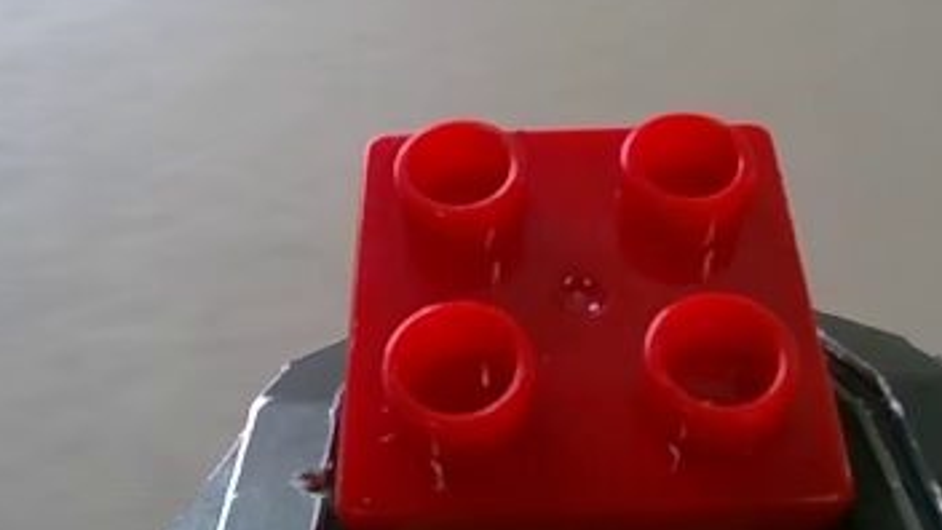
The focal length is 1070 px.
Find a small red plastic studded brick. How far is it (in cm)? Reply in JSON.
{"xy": [592, 480], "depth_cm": 6.4}
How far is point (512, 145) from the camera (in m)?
0.077
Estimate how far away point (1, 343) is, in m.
0.111
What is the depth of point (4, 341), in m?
0.111
